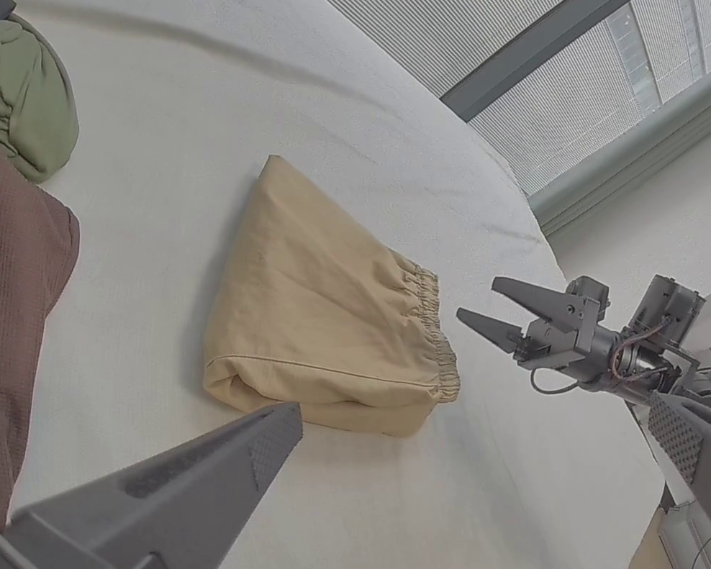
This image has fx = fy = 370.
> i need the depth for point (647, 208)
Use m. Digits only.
1.607
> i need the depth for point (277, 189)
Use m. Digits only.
0.351
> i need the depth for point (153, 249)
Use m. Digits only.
0.291
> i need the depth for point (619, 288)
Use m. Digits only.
1.693
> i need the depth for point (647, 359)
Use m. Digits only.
0.268
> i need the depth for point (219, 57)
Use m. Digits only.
0.441
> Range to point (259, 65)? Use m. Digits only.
0.497
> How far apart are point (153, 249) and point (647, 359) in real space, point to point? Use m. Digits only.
0.425
